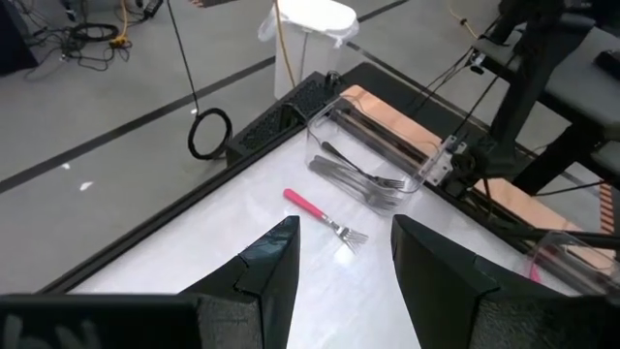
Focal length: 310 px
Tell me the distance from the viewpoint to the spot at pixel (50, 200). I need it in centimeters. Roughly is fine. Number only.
146
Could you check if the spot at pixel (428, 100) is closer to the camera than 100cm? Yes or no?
No
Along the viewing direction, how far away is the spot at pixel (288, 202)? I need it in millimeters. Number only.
642
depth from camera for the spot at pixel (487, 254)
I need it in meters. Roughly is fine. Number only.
0.64
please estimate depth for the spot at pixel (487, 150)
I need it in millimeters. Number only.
617
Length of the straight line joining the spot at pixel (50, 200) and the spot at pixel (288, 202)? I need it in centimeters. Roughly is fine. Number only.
144
